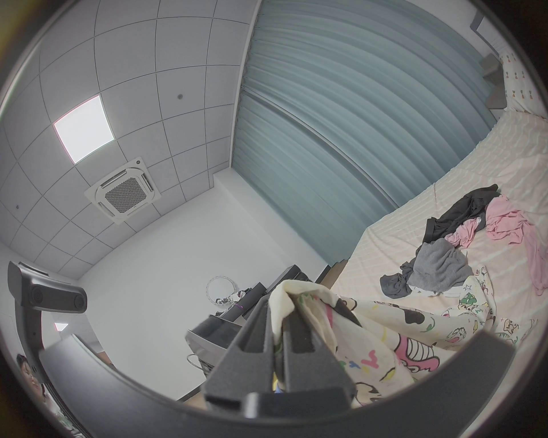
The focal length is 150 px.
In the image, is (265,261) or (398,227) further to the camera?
(265,261)

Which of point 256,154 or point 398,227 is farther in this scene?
point 256,154

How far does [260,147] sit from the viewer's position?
2170 mm

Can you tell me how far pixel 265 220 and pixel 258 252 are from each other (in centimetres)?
62.8

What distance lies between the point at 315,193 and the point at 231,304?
218.8 centimetres

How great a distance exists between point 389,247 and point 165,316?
10.117 feet

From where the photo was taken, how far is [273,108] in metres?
1.610

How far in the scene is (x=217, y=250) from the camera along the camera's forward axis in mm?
2583

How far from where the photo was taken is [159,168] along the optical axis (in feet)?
5.991

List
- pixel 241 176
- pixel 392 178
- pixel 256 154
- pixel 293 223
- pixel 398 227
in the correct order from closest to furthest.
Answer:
pixel 398 227, pixel 392 178, pixel 256 154, pixel 293 223, pixel 241 176

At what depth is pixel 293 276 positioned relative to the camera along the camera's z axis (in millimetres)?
2342

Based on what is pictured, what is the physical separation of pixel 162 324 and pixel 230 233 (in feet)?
6.792

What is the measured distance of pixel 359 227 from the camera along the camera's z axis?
1736 mm

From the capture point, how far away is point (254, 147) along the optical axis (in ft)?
7.418

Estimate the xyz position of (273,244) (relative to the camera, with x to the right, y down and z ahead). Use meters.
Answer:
(0.005, 0.442, 2.614)

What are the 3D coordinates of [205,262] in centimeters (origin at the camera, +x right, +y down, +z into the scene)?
(-120.2, 76.4, 243.0)

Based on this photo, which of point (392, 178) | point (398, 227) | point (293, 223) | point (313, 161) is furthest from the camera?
point (293, 223)

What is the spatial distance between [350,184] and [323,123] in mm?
725

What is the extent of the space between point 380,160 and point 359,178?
301mm

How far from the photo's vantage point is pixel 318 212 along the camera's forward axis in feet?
6.859

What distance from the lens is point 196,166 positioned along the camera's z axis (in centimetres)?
239.8

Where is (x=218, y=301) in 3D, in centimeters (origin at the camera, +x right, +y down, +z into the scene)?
(-89.6, 134.6, 214.0)
